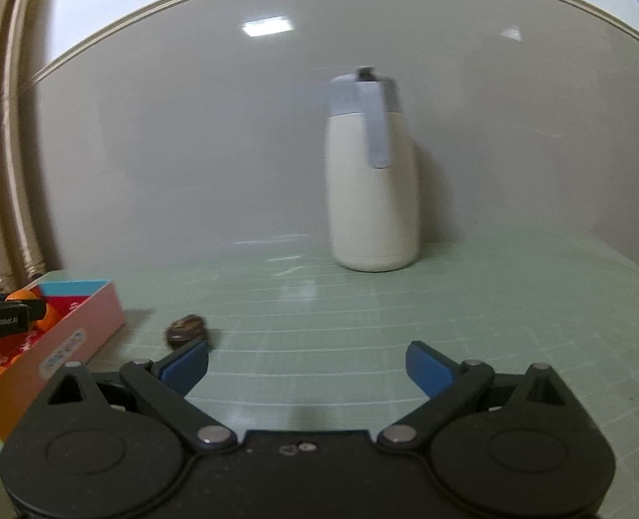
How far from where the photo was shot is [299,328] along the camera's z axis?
0.998ft

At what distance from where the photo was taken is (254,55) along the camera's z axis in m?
0.45

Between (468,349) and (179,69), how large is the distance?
0.62 m

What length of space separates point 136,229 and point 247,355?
0.46 metres

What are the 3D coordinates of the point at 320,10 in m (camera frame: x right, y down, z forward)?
(0.007, -0.425, 0.413)

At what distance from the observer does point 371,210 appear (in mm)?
381

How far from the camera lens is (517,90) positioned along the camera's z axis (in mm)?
417

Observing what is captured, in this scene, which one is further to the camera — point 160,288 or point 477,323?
point 160,288

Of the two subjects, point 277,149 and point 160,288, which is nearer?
point 160,288

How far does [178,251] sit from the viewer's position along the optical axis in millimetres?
577

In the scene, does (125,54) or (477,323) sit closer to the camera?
(477,323)

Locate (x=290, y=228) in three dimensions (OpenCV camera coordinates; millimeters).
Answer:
(-49, -54, 540)

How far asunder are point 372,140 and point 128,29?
589 millimetres

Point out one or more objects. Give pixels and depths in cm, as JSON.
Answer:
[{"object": "green grid mat", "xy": [443, 311], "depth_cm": 30.3}, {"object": "grey lid", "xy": [345, 97], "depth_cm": 35.6}, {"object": "brown fruit", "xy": [186, 329], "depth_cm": 26.6}, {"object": "box", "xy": [78, 333], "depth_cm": 24.3}]

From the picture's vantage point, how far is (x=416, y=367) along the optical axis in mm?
119

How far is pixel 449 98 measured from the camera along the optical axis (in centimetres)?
44.3

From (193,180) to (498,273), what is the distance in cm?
51.6

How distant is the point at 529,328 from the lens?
9.79 inches
